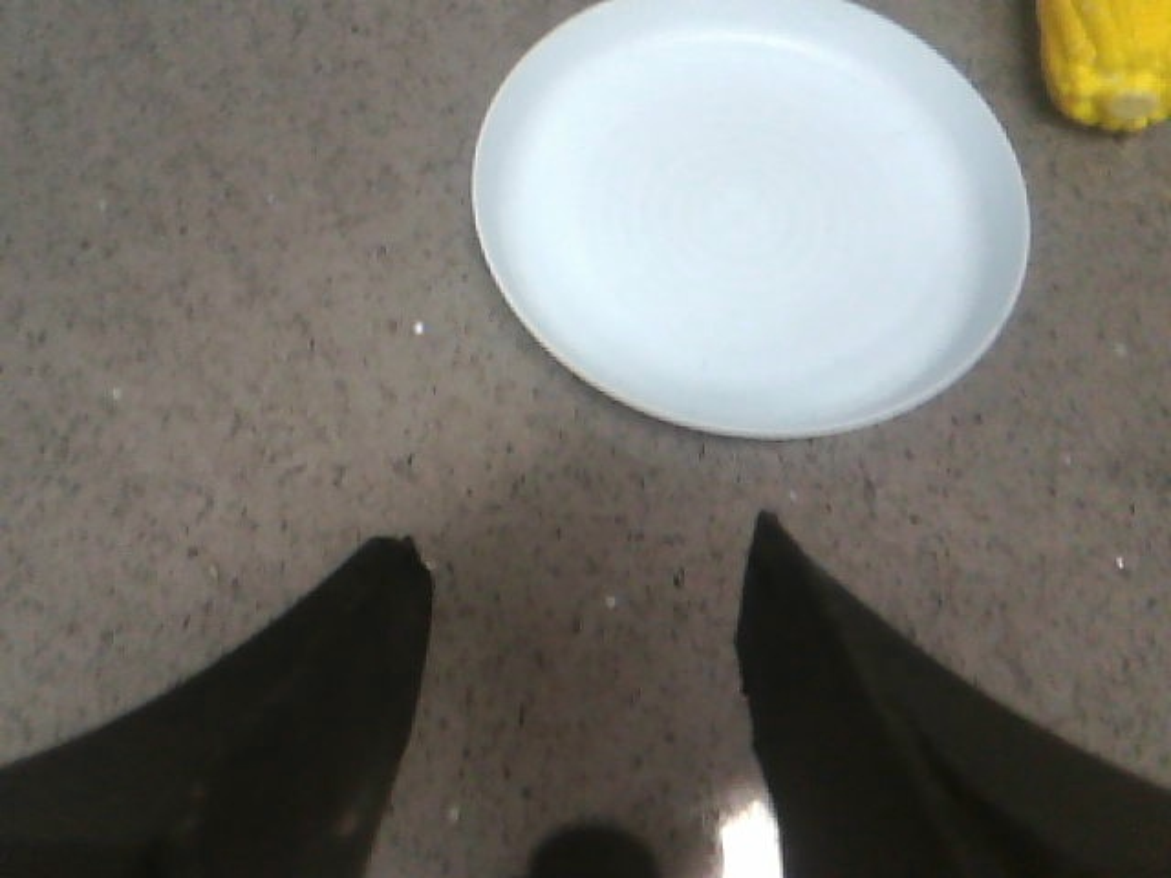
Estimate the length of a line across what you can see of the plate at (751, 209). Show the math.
Actual span: about 18.2 cm
Edge pixels: (476, 218), (1027, 218)
Span in the image = 1027 - 476 = 551 px
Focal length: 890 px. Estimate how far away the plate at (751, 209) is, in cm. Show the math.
Depth = focal length * actual span / span in the image = 890 * 18.2 / 551 = 29.4 cm
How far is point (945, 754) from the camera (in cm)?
7.2
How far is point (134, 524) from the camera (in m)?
0.27
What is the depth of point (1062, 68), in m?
0.32
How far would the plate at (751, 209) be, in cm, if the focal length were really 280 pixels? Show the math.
Depth = focal length * actual span / span in the image = 280 * 18.2 / 551 = 9.2 cm
